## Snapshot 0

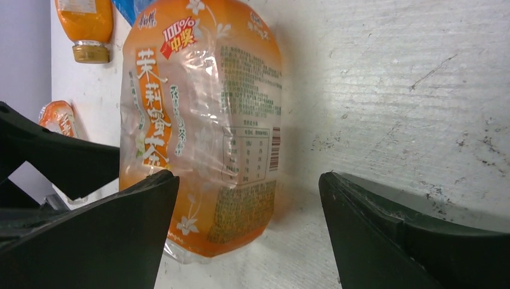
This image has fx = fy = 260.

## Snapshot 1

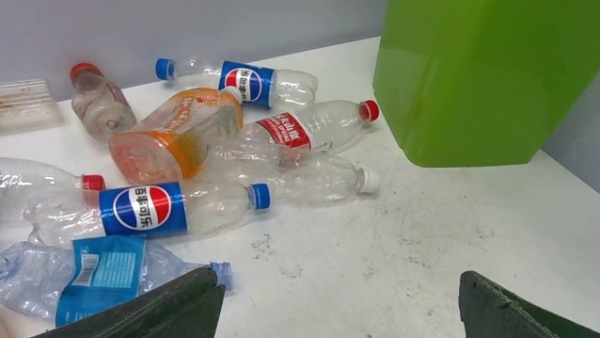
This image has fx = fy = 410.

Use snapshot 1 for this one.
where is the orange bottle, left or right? left
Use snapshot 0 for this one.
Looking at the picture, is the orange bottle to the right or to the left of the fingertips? left
